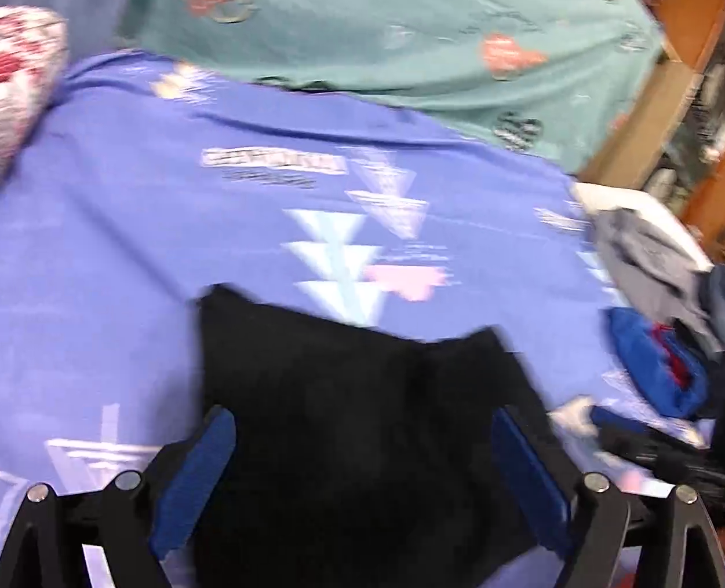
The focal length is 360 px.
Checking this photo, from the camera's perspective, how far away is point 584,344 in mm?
429

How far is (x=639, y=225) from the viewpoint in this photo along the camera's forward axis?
638mm

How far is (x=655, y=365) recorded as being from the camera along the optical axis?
391 millimetres

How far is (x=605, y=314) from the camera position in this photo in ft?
1.685

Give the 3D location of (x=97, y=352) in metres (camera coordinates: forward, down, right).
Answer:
(0.204, 0.040, -0.193)

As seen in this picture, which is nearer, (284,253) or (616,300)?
(284,253)

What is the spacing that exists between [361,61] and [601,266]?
65.1 centimetres

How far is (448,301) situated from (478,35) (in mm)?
573

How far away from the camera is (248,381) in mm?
217

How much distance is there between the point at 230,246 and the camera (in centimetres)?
31.3

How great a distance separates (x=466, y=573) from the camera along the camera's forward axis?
0.165m

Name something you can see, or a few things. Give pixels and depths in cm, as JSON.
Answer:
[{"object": "teal heart-print cover", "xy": [389, 24], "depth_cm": 50.3}, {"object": "blue patterned bedsheet", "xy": [129, 244], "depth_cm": 26.8}, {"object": "black pants", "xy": [355, 464], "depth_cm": 20.1}]

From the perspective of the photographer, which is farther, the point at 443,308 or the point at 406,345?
the point at 443,308

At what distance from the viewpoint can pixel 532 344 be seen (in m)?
0.382

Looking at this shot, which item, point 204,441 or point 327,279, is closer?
point 204,441

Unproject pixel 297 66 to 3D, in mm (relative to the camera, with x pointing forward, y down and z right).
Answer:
(538, -410, -116)

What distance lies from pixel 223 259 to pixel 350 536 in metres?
0.244

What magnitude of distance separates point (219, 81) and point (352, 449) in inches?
22.67
